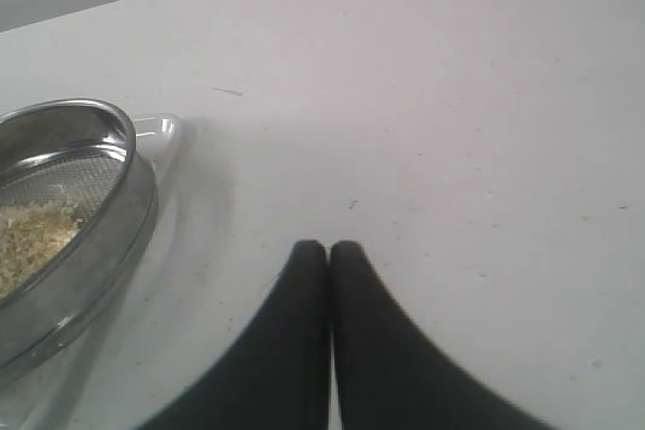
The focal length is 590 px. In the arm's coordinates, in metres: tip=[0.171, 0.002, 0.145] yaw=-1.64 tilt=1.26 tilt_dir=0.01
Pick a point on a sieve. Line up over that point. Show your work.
Sieve: pixel (116, 225)
Going straight down, the gripper lands: below the image
Offset right in the image ≈ -0.133 m
Offset up in the image ≈ 0.144 m
Image right, in the arm's axes = (cos(yaw), sin(yaw)) = (cos(-1.64), sin(-1.64)) = (-0.069, -0.998)
Image up, in the arm's axes = (-sin(yaw), cos(yaw)) = (0.998, -0.069)
Move = offset right × image right + offset up × image up = -0.133 × (-0.069, -0.998) + 0.144 × (0.998, -0.069) = (0.153, 0.123) m
Target = tip + move = (0.171, 0.002) + (0.153, 0.123) = (0.324, 0.125) m
Length of the move = √(0.153² + 0.123²) = 0.196 m
Lined up already (within 0.02 m)? 0.196 ≥ 0.02, so no
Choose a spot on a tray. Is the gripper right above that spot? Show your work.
Tray: pixel (164, 131)
Going straight down, the gripper lands: below the image
Offset right in the image ≈ -0.152 m
Offset up in the image ≈ 0.281 m
Image right, in the arm's axes = (cos(yaw), sin(yaw)) = (cos(-1.64), sin(-1.64)) = (-0.069, -0.998)
Image up, in the arm's axes = (-sin(yaw), cos(yaw)) = (0.998, -0.069)
Move = offset right × image right + offset up × image up = -0.152 × (-0.069, -0.998) + 0.281 × (0.998, -0.069) = (0.291, 0.132) m
Target = tip + move = (0.171, 0.002) + (0.291, 0.132) = (0.462, 0.134) m
Length of the move = √(0.291² + 0.132²) = 0.320 m
Lined up (within 0.02 m)? 0.320 ≥ 0.02, so no
